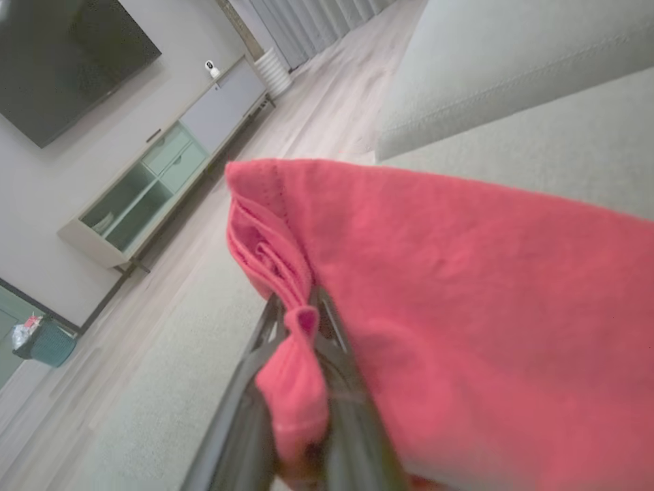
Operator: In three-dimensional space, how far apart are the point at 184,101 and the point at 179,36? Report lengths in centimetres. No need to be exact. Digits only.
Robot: 56
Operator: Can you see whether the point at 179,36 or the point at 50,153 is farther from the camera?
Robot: point at 179,36
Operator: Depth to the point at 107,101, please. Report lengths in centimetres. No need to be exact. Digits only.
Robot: 227
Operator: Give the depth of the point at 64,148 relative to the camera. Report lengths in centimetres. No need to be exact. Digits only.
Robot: 202
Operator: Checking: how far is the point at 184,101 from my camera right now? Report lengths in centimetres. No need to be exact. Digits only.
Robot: 275
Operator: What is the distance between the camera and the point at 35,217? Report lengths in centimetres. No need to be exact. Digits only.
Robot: 186
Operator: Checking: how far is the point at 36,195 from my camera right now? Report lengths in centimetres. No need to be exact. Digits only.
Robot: 188
